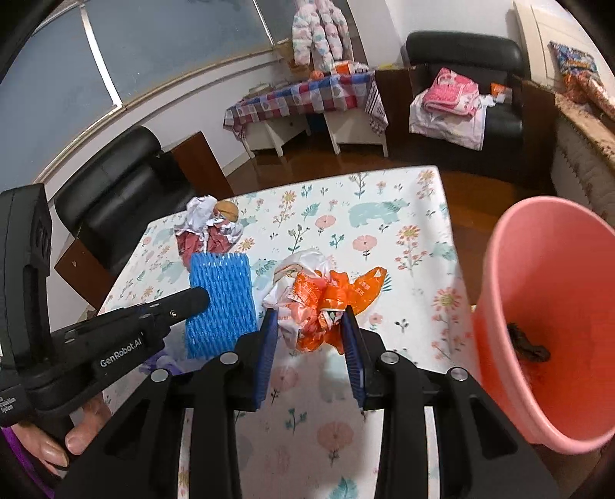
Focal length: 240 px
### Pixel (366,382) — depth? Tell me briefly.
I'd say 6.7cm.

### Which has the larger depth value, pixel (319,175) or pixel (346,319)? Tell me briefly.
Pixel (319,175) sits farther back.

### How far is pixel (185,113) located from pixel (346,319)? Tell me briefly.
Roughly 194.7cm in a straight line.

